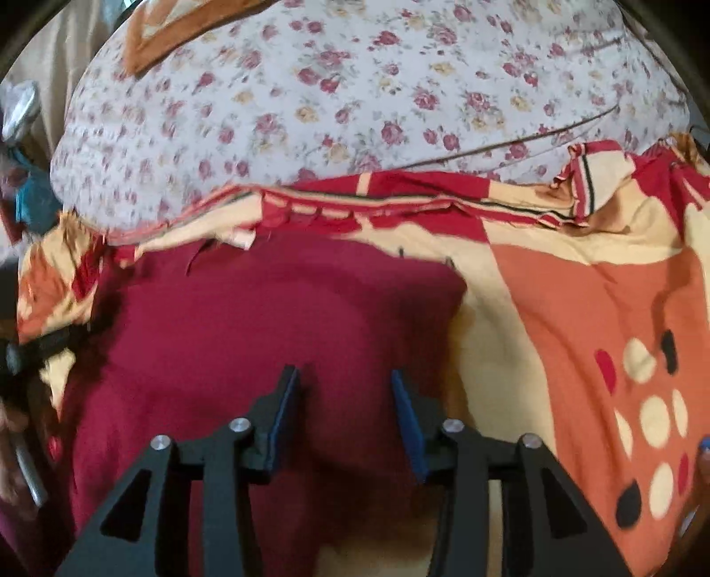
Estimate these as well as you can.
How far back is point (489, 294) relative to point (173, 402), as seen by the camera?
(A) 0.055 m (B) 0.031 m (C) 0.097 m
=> B
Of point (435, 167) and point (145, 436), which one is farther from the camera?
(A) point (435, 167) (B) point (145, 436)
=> A
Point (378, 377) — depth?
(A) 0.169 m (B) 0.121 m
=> B
